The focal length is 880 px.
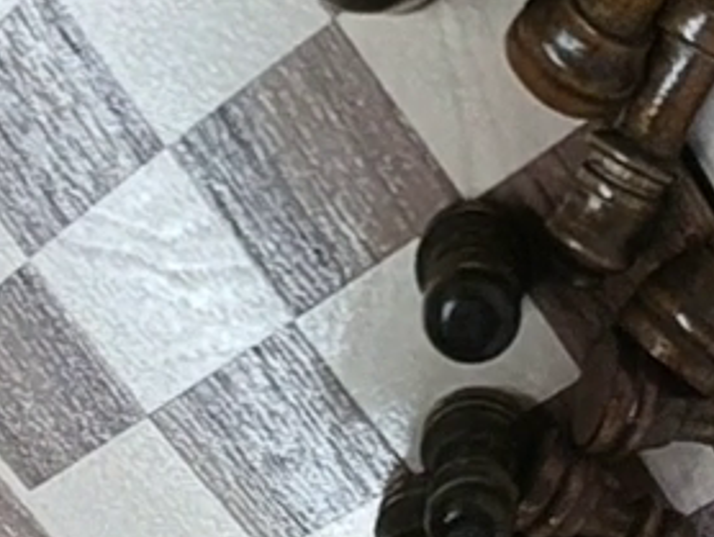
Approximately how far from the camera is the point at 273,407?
0.132 metres

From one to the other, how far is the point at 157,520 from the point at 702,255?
0.095 m

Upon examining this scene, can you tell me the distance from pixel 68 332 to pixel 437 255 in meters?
0.061

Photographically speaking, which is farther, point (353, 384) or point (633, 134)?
point (353, 384)

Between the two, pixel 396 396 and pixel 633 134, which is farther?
pixel 396 396

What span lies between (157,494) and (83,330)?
3.0cm

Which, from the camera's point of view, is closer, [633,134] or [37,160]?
[633,134]

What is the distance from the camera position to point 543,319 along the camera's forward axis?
0.122 m

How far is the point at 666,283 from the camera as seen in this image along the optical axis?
4.14 inches

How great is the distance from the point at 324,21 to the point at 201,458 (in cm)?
7.0

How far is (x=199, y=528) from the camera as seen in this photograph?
5.52 inches

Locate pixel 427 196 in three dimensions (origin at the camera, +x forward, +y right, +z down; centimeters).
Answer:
(11.9, 1.0, -1.0)

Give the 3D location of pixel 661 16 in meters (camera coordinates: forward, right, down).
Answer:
(0.097, 0.036, -0.029)

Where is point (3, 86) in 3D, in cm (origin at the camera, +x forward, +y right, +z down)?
(12.2, -5.3, -2.6)

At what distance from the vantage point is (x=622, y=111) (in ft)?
0.338

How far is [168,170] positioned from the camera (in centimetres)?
12.3

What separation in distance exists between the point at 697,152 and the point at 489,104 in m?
0.029

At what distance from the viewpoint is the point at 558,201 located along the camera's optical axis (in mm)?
117

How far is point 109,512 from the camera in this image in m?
0.142

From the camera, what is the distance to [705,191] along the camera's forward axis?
0.376ft

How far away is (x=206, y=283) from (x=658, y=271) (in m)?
0.063
